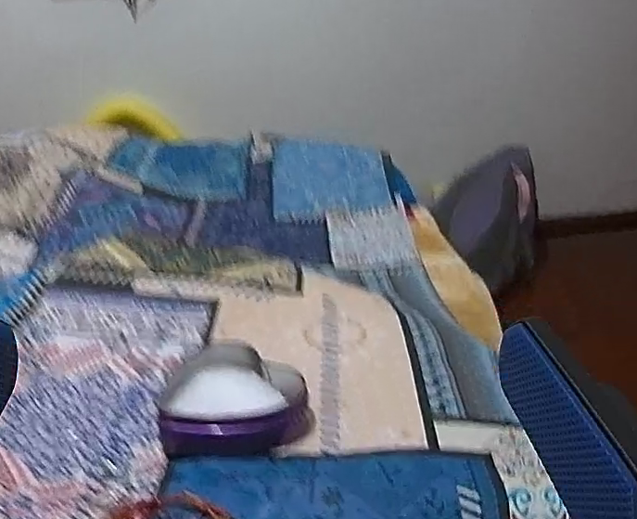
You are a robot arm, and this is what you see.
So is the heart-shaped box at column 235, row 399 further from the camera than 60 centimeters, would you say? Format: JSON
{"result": false}

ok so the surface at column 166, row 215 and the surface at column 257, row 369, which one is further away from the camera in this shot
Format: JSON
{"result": "surface at column 166, row 215"}

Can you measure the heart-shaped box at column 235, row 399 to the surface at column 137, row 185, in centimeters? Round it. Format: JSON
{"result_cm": 62}

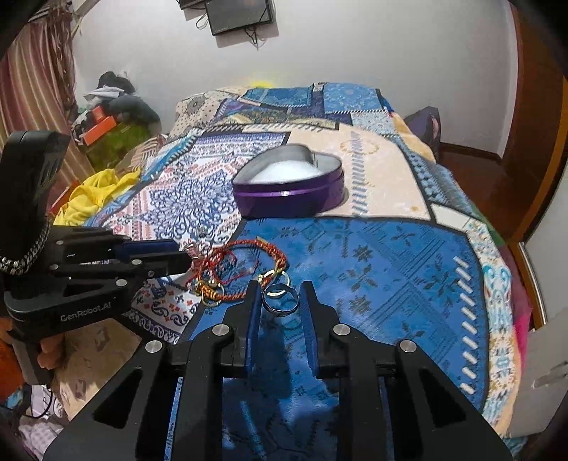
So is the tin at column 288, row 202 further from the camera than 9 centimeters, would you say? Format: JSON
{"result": true}

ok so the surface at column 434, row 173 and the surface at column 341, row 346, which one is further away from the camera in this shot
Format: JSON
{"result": "surface at column 434, row 173"}

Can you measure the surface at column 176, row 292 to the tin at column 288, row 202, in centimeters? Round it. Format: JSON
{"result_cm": 11}

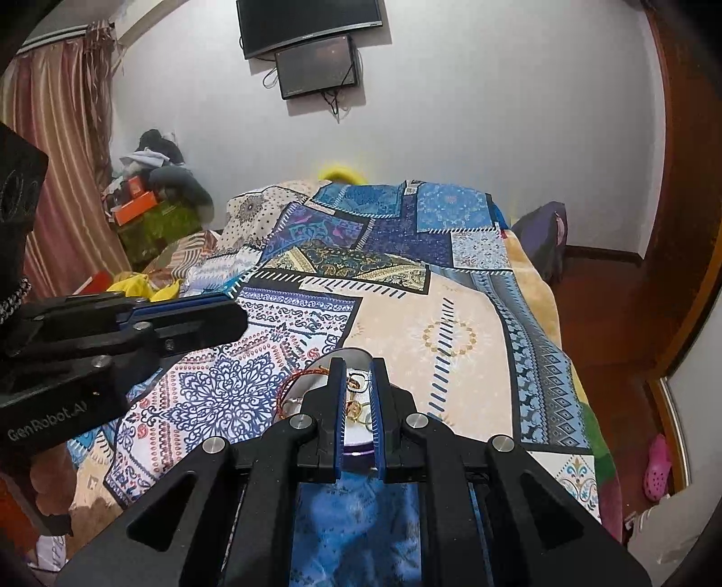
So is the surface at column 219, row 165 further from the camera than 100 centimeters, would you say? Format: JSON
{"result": true}

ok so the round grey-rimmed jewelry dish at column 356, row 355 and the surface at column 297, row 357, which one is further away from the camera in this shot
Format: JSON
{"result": "surface at column 297, row 357"}

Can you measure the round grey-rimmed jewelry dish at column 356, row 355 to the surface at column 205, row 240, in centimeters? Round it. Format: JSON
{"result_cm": 106}

